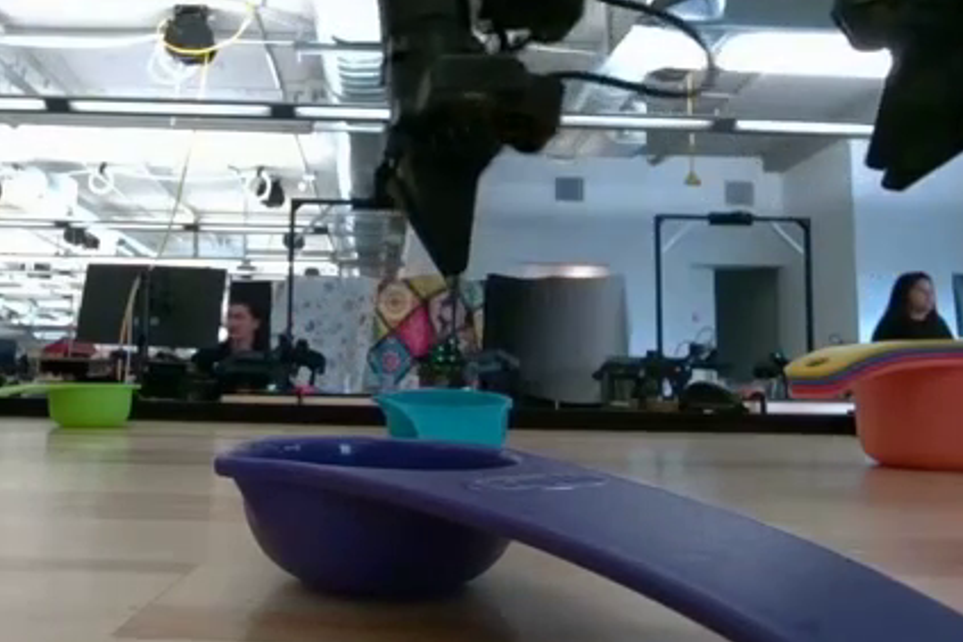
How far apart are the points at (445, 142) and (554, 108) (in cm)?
8.6
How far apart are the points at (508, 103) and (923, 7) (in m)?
0.205
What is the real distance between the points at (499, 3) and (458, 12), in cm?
2.9
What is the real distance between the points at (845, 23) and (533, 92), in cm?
21.2
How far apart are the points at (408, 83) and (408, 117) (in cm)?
2.2
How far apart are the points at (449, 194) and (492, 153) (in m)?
0.036
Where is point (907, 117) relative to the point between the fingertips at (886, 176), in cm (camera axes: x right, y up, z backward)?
-0.3, 2.6, 2.0
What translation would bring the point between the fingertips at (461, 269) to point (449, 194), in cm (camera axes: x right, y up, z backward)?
-0.8, 4.5, 1.1
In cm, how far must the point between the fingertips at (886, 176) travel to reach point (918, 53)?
6.2
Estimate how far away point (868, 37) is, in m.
0.449
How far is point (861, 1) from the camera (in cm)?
42.4
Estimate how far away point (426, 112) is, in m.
0.400
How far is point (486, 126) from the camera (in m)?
0.443
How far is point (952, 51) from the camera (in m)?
0.364
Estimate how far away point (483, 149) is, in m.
0.441
